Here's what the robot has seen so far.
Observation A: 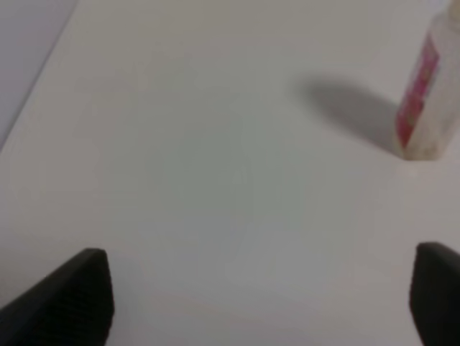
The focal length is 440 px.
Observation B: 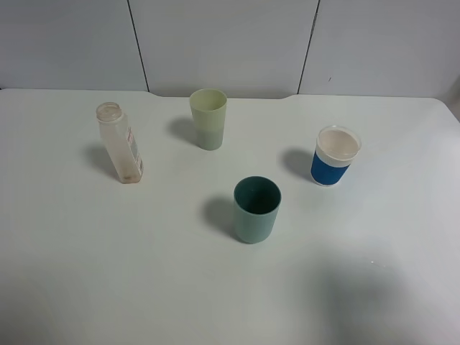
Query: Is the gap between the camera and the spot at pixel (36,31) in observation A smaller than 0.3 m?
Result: No
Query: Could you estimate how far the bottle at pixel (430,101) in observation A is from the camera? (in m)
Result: 0.367 m
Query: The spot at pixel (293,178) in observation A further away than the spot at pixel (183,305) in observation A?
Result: Yes
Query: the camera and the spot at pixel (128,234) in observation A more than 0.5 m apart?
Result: No
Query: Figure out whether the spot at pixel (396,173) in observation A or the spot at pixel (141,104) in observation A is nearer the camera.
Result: The spot at pixel (396,173) in observation A
